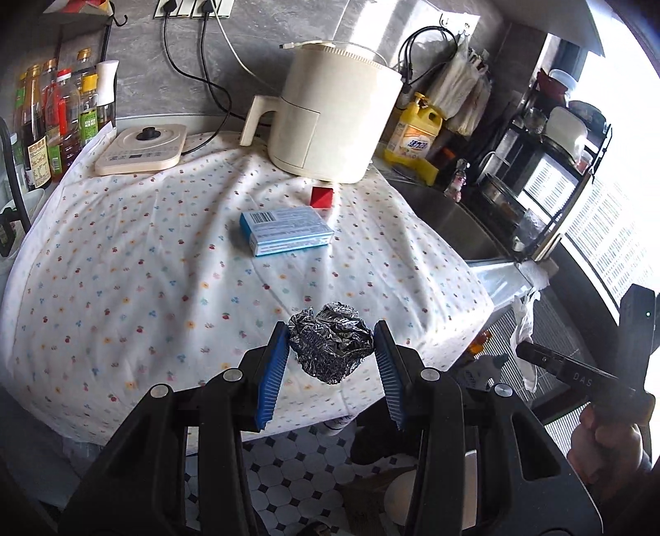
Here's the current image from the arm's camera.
Input: Are the camera and the flat cream cooker at (142, 149) separated by more than 0.24 metres? Yes or no?
Output: Yes
Input: Which of the two, the cream air fryer at (330, 120) or the surface at (516, 149), is further from the camera?
Output: The surface at (516, 149)
Input: Is it more than 0.32 metres from the camera to the flowered tablecloth at (144, 268)? Yes or no?
Output: No
Input: Identify whichever of the surface at (507, 222) and the surface at (138, 127) lies farther from the camera.
Output: The surface at (507, 222)
Input: If you stretched a string from the cream air fryer at (330, 120) straight to the flat cream cooker at (142, 149), how long would it be?
Output: 0.353 metres
